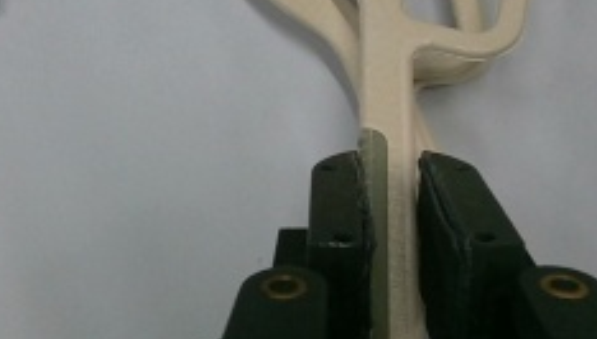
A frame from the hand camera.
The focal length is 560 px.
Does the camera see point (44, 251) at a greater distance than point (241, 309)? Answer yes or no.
Yes.
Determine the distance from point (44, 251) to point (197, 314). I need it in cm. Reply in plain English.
Measured in 3D, the distance from point (44, 251) to point (197, 314) is 4 cm.
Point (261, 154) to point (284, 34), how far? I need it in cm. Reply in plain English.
Point (261, 154) and point (284, 34) are 4 cm apart.
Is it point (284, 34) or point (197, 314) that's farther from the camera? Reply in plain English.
Of point (284, 34) and point (197, 314), the camera is farther from point (284, 34).
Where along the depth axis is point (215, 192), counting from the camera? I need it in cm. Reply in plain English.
From the viewpoint of this photo, point (215, 192) is 14 cm away.
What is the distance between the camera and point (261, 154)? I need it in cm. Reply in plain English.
Point (261, 154) has a depth from the camera of 14 cm.
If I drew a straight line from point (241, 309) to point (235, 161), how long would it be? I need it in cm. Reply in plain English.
The distance of point (241, 309) from point (235, 161) is about 7 cm.
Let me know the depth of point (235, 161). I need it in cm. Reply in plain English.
From the lens, point (235, 161) is about 14 cm away.
